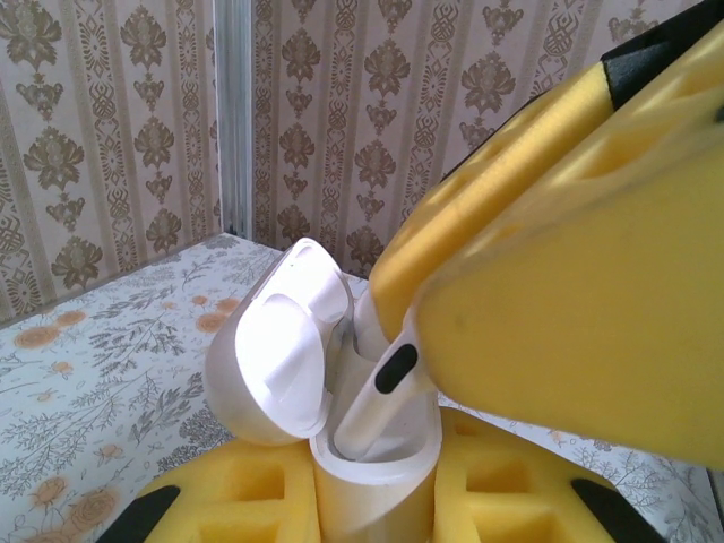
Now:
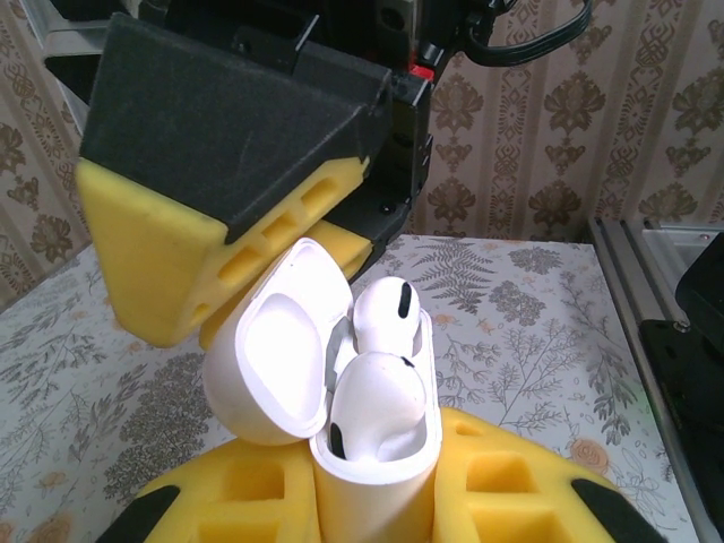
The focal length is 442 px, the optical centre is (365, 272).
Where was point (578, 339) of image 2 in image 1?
[659, 484]
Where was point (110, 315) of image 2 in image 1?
[195, 313]
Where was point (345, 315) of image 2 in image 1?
moved
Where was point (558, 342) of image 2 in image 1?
[635, 478]
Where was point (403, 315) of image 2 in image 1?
moved
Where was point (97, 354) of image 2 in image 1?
[177, 347]
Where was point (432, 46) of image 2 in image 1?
moved
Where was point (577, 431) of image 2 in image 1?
out of view
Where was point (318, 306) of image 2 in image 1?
moved
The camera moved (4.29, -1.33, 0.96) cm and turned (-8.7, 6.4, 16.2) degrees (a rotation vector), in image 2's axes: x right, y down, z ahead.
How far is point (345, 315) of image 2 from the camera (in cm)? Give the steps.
Same point in image 1: it moved, so can't triangulate
Depth: about 9.9 cm
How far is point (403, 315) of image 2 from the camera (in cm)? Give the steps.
Same point in image 1: it moved, so can't triangulate
Depth: about 9.2 cm
